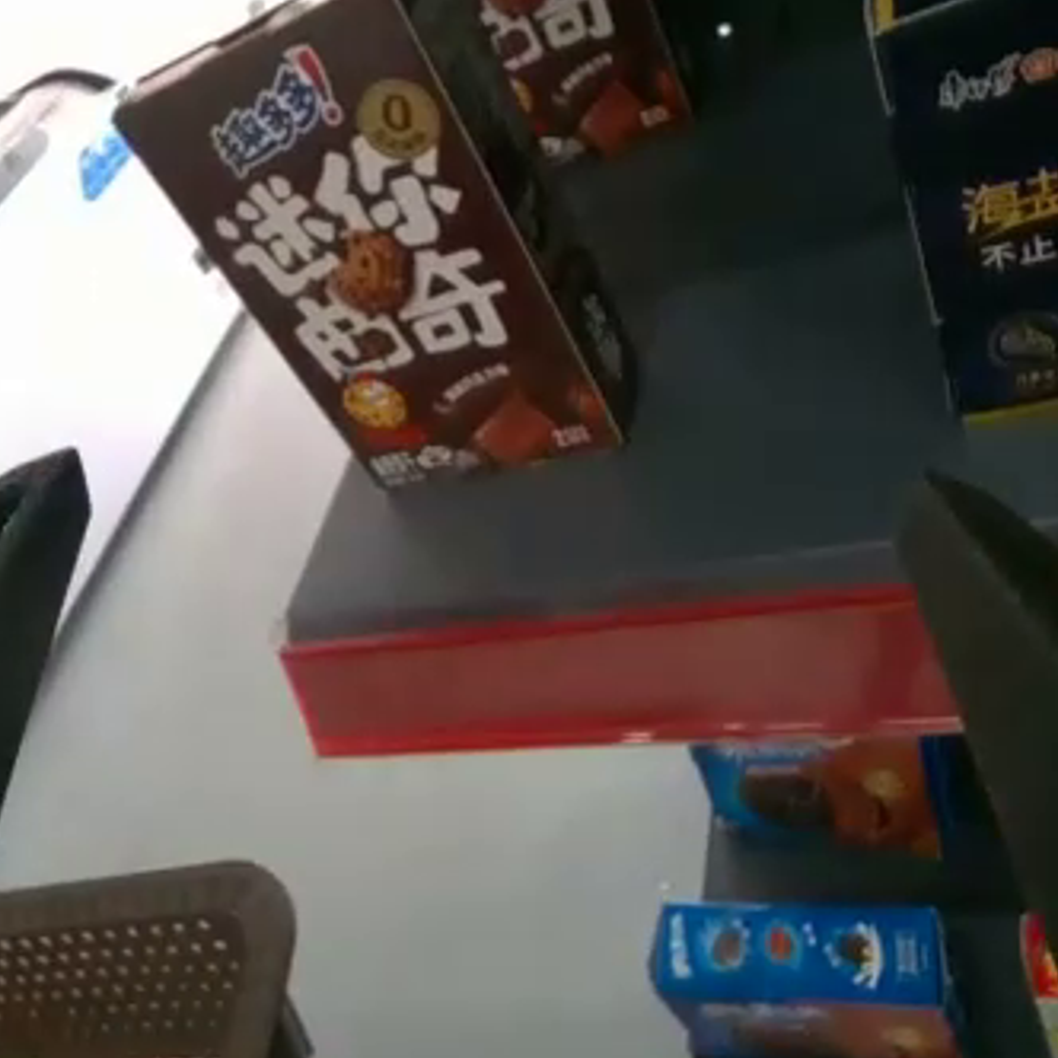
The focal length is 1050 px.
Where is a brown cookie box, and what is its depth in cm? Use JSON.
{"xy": [377, 243], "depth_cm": 27.7}
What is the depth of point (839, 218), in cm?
33.5
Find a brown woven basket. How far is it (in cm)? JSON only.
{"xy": [106, 976], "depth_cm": 38.8}
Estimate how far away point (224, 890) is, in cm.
35.5
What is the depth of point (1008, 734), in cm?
10.3
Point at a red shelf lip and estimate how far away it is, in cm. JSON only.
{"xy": [664, 658], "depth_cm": 27.4}
